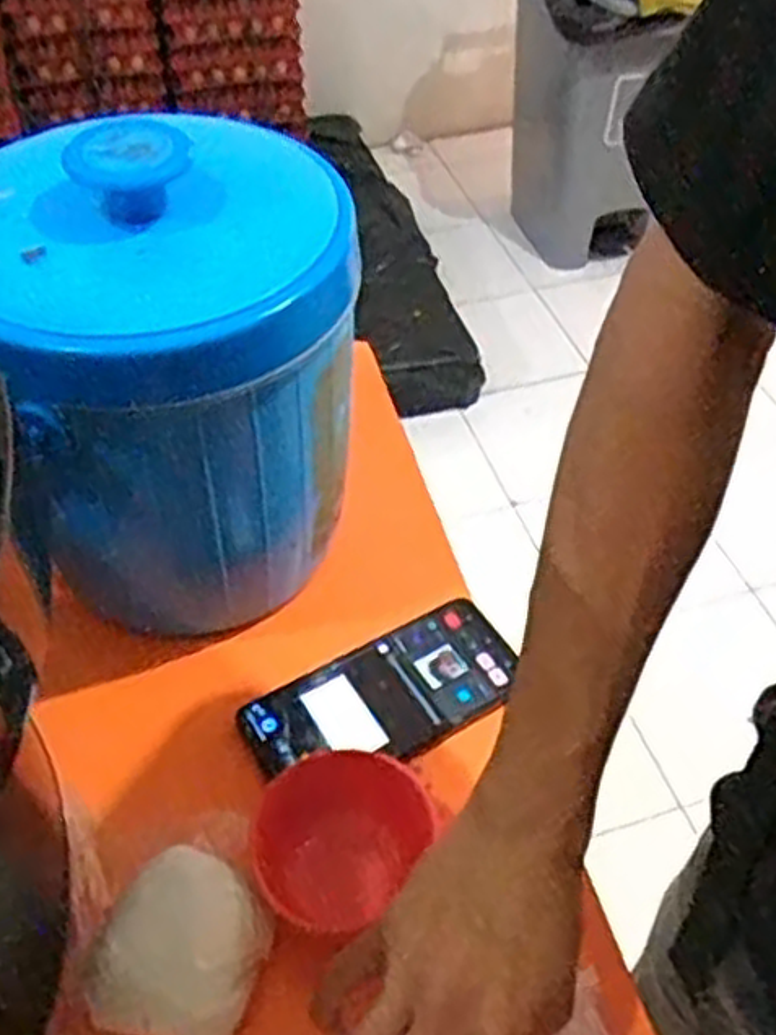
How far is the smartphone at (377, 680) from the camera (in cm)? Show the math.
Opposite edges: (258, 768), (506, 643)
True size parallel to the image plane ≈ 16.1 cm
Size in the image = √((506 − 258)² + (768 − 643)²) = 278 px
Focal length ≈ 1020 px
Depth = focal length × true size ÷ size in the image = 1020 × 16.1 ÷ 278 = 59.1 cm
